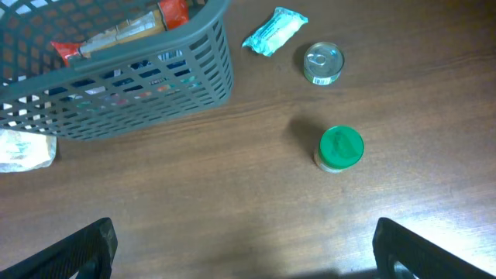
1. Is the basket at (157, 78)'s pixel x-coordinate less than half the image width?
Yes.
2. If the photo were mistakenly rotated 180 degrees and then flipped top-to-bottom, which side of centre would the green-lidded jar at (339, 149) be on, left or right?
Left.
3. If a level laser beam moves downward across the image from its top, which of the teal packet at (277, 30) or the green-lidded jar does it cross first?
The teal packet.
